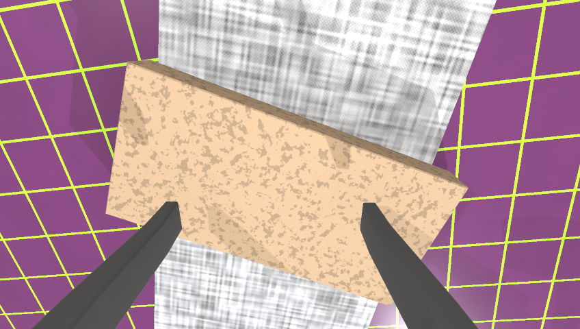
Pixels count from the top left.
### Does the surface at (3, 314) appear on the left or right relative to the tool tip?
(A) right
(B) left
B

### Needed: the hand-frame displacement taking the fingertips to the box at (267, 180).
Left: 3 millimetres, up: 14 millimetres, forward: 21 millimetres.

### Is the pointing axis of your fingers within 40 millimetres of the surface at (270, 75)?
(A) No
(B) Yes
A

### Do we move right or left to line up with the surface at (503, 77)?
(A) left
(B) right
B

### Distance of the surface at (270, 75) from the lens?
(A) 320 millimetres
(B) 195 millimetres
B

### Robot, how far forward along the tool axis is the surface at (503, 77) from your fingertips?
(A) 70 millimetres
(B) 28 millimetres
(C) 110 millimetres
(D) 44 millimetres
D

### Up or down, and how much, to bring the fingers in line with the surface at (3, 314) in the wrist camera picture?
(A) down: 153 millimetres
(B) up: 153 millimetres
A

